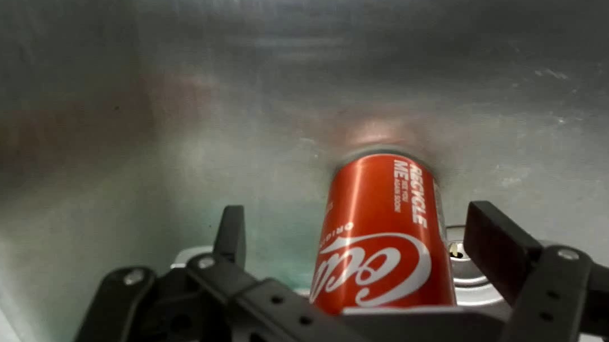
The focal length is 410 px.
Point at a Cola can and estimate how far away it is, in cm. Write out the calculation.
Position in the image: (382, 234)
Endpoints: (321, 236), (442, 225)
Apparent size = √((442 − 321)² + (236 − 225)²) = 121 px
Physical size ≈ 5.2 cm
Distance = focal length × physical size / apparent size = 410 × 5.2 / 121 = 17.6 cm
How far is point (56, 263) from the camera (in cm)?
14.5
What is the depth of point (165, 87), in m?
0.188
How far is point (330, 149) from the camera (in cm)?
21.2
